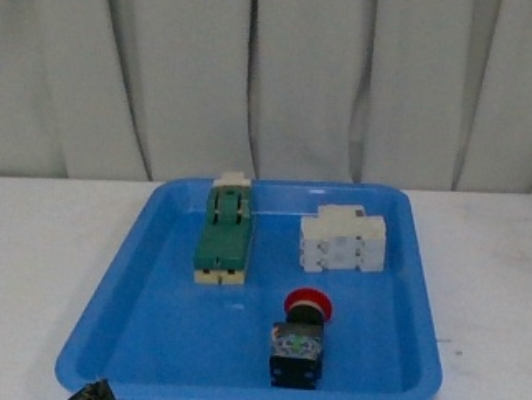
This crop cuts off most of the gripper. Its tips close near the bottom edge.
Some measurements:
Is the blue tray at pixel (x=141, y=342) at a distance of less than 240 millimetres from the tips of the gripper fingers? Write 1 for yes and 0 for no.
0
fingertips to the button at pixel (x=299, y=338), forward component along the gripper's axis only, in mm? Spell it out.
two hundred ninety-seven millimetres
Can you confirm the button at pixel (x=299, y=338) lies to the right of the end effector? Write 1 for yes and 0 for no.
0
